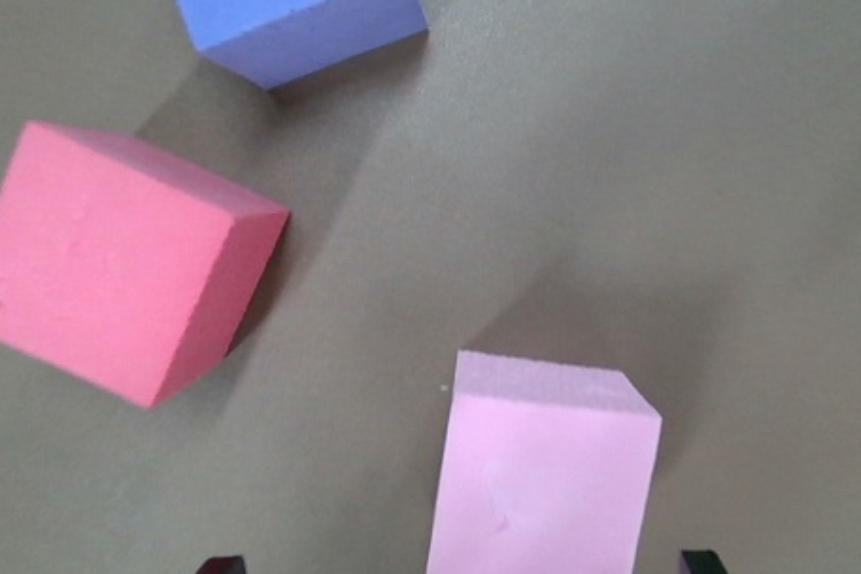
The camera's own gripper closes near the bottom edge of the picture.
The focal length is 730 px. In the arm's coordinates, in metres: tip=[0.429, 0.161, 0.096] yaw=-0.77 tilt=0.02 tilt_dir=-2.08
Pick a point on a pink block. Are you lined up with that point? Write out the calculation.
Pink block: pixel (552, 446)
Going straight down, the gripper lands at: (472, 489)
Error right in the image ~ 0.023 m
Error up in the image ~ 0.012 m
Image right, in the arm's axes = (cos(yaw), sin(yaw)) = (cos(-0.77), sin(-0.77)) = (0.718, -0.696)
Image up, in the arm's axes = (-sin(yaw), cos(yaw)) = (0.696, 0.718)
Move = error right * image right + error up * image up = 0.023 * (0.718, -0.696) + 0.012 * (0.696, 0.718) = (0.025, -0.007) m
Target = tip + move = (0.429, 0.161) + (0.025, -0.007) = (0.454, 0.154) m
Distance to move = sqrt(0.025**2 + (-0.007)**2) = 0.026 m
Lined up (within 0.02 m)? 0.026 >= 0.02, so no
